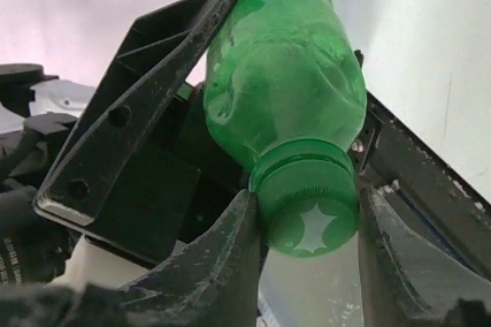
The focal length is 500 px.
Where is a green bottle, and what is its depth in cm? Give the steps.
Location: (282, 83)
Edge pixels: (204, 97), (365, 110)
Apparent span = √((365 − 204)² + (110 − 97)²) = 162 px
True span ≈ 6.0 cm
Depth = focal length × true span ÷ apparent span = 500 × 6.0 ÷ 162 = 18.5 cm
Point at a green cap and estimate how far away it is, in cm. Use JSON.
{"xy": [314, 225], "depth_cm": 13.9}
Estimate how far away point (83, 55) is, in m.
0.736
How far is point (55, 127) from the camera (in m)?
0.322
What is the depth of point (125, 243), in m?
0.210
